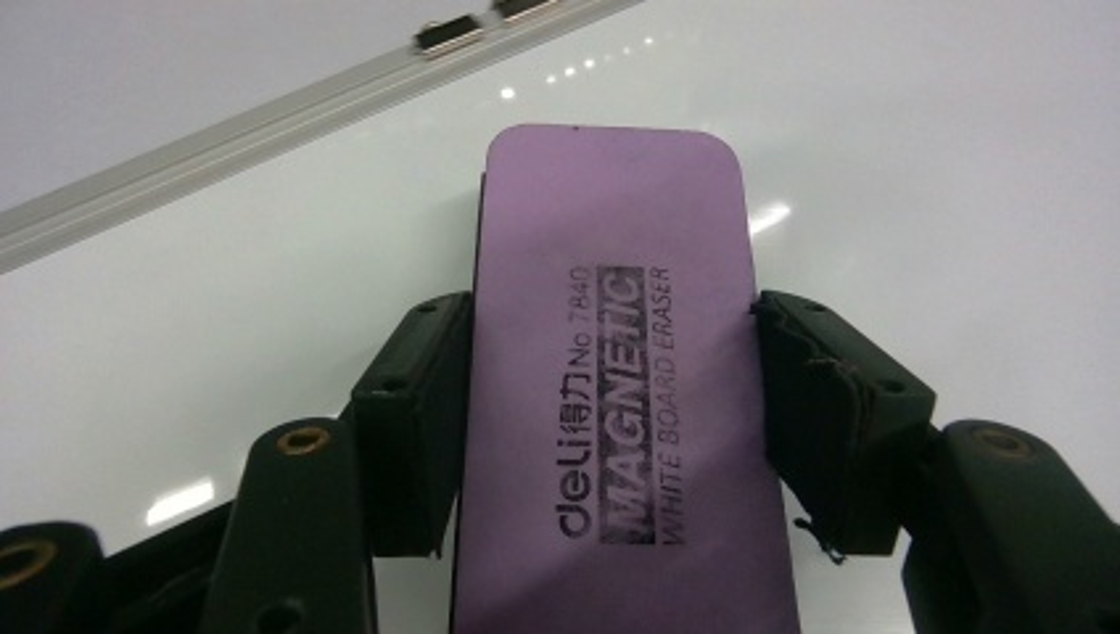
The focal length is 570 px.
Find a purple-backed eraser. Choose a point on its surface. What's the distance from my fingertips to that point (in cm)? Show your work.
Where the fingertips would meet: at (612, 350), depth: about 11.2 cm
Purple-backed eraser: at (624, 519), depth: about 7.7 cm
Forward = object depth - fingertip depth = 7.7 - 11.2 = -3.5 cm
Right of the fingertips: about -0.2 cm
Down from the fingertips: about 2.1 cm
Distance = sqrt(forward^2 + right^2 + down^2) = sqrt((-3.5)^2 + (-0.2)^2 + 2.1^2) = 4.1 cm
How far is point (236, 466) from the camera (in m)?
0.121
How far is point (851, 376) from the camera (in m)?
0.067
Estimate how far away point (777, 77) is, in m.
0.156
